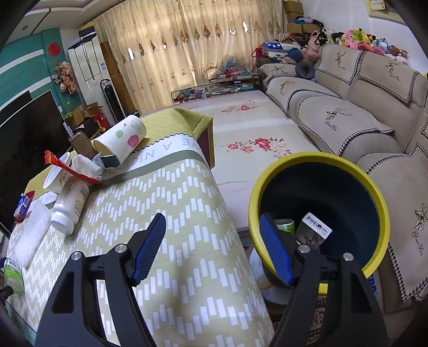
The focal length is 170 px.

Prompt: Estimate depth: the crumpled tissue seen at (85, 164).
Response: about 19.5 cm

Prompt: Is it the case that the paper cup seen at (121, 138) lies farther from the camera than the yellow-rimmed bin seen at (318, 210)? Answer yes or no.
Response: no

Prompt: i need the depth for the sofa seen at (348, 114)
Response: about 68.1 cm

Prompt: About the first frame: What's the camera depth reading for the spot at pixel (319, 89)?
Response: about 112.1 cm

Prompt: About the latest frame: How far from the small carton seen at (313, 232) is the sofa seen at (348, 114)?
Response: about 86.1 cm

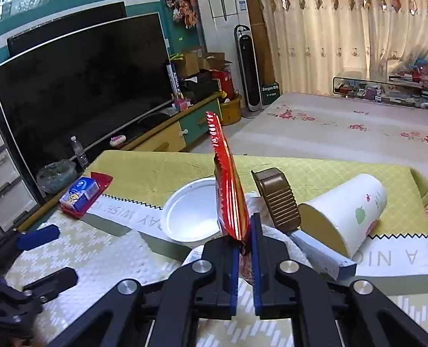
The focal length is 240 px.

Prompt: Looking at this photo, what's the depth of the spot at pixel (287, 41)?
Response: about 234.2 cm

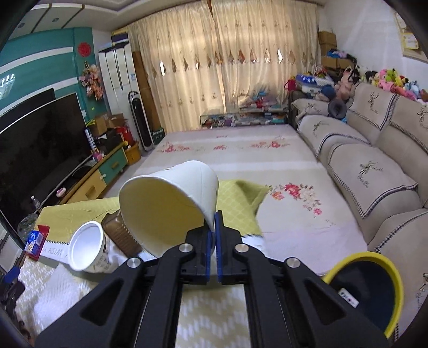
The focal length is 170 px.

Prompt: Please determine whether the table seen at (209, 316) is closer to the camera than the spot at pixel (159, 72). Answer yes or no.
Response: yes

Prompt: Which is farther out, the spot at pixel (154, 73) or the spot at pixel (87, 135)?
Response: the spot at pixel (154, 73)

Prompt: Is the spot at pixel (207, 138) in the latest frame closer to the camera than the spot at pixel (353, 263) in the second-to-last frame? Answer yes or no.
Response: no

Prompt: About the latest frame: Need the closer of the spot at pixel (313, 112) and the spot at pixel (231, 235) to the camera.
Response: the spot at pixel (231, 235)

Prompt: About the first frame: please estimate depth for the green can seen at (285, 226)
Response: about 30.0 cm

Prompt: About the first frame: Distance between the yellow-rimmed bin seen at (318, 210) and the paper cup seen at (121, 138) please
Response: about 40.6 cm

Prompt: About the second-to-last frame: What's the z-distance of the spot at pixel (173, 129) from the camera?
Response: about 185.3 cm

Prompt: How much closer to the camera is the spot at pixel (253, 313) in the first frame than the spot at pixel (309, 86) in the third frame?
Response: 144.6 cm

